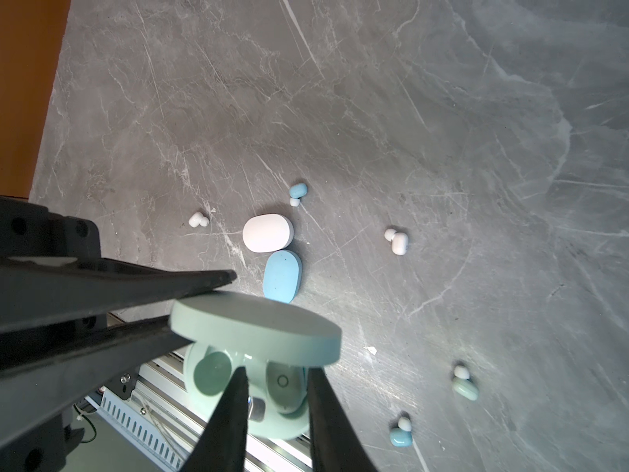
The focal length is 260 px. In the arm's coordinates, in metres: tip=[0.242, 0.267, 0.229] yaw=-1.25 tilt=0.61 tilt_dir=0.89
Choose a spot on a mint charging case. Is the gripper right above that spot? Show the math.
Mint charging case: pixel (277, 427)
Going straight down, the gripper lands at: (285, 374)
Gap right in the image ~ -0.004 m
Gap up in the image ~ -0.021 m
Image right, in the arm's axes = (cos(yaw), sin(yaw)) = (cos(-1.25), sin(-1.25)) = (0.315, -0.949)
Image up, in the arm's axes = (-sin(yaw), cos(yaw)) = (0.949, 0.315)
Move = gap right * image right + gap up * image up = -0.004 * (0.315, -0.949) + (-0.021) * (0.949, 0.315) = (-0.021, -0.003) m
Target = tip + move = (0.242, 0.267) + (-0.021, -0.003) = (0.221, 0.264) m
Distance to move = sqrt((-0.021)**2 + (-0.003)**2) = 0.021 m
Lined up (within 0.02 m)? 0.021 >= 0.02, so no
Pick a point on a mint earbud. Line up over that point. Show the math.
Mint earbud: pixel (466, 389)
Going straight down, the gripper lands at: (285, 374)
Gap right in the image ~ 0.109 m
Gap up in the image ~ -0.080 m
Image right, in the arm's axes = (cos(yaw), sin(yaw)) = (cos(-1.25), sin(-1.25)) = (0.315, -0.949)
Image up, in the arm's axes = (-sin(yaw), cos(yaw)) = (0.949, 0.315)
Move = gap right * image right + gap up * image up = 0.109 * (0.315, -0.949) + (-0.080) * (0.949, 0.315) = (-0.042, -0.129) m
Target = tip + move = (0.242, 0.267) + (-0.042, -0.129) = (0.200, 0.138) m
Distance to move = sqrt((-0.042)**2 + (-0.129)**2) = 0.136 m
Lined up before moving (within 0.02 m)? 0.136 >= 0.02, so no
